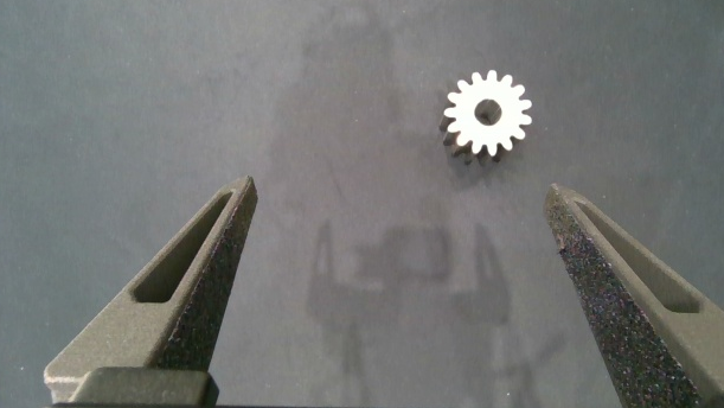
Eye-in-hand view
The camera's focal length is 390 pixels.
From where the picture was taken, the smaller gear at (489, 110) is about two hundred thirty-eight millimetres away.
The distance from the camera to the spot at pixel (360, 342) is two hundred fifty-six millimetres.
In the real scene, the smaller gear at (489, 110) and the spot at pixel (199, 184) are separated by two hundred two millimetres, point to point.
